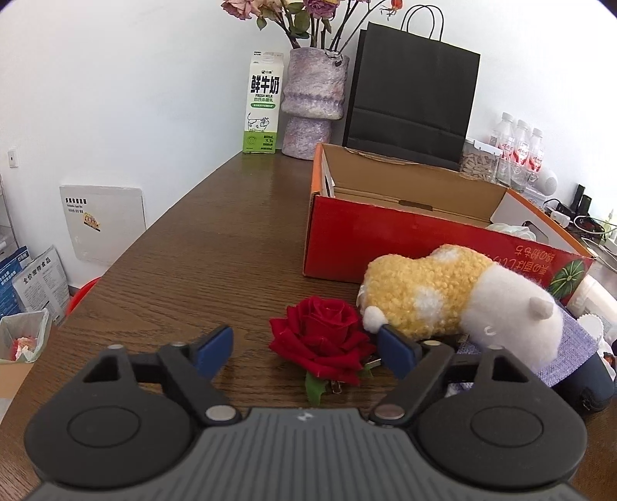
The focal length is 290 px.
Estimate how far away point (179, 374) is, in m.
0.07
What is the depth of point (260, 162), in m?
0.54
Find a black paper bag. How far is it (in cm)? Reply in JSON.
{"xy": [412, 84], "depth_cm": 48.5}
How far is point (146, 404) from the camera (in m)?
0.06
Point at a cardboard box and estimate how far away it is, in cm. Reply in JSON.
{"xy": [401, 192], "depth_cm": 41.8}
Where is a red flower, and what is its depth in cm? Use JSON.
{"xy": [320, 334], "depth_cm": 14.1}
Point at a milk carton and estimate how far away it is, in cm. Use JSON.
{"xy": [260, 120], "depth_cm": 56.3}
